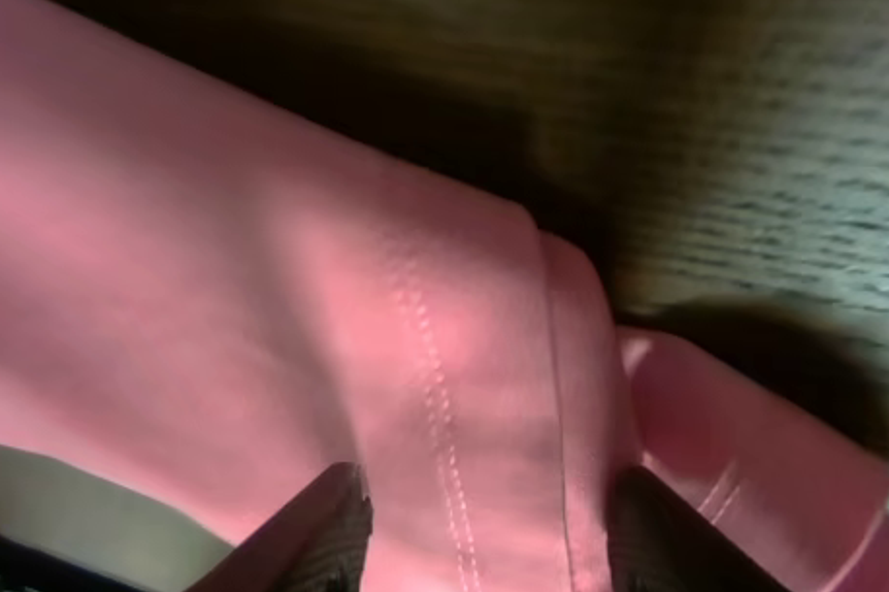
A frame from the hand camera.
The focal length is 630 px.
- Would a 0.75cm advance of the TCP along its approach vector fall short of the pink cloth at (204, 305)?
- yes
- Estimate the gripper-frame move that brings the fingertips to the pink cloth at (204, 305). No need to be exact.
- left: 5cm, then up: 2cm, then forward: 2cm
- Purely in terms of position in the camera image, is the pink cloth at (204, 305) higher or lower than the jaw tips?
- higher
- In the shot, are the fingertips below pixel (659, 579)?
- no
